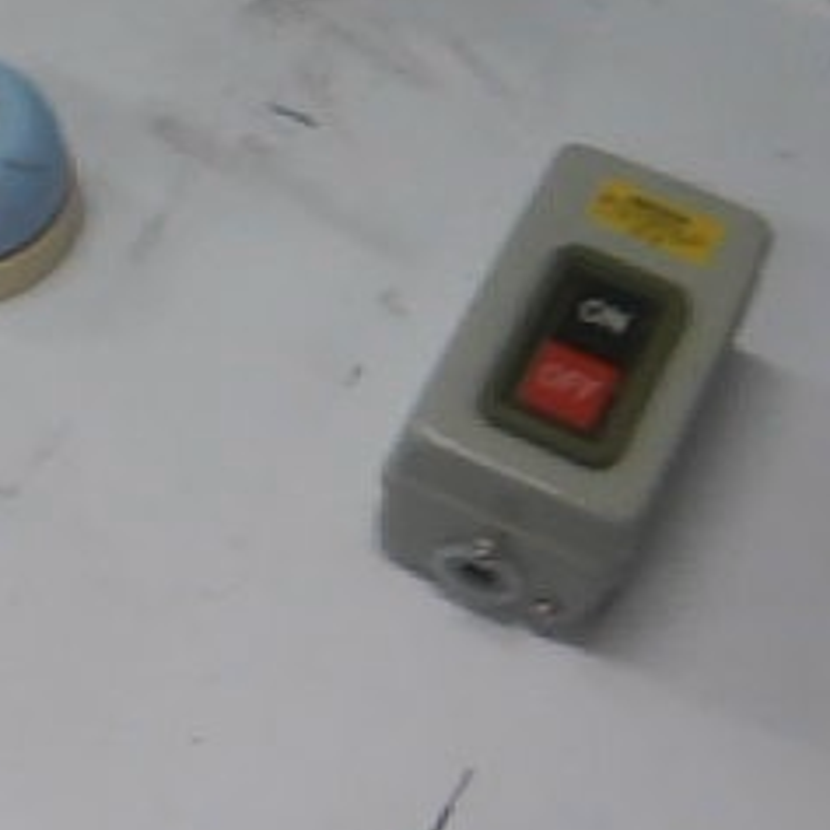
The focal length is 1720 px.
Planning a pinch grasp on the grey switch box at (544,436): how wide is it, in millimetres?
53

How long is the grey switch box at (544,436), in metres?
0.110

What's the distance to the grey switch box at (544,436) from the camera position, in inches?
14.4

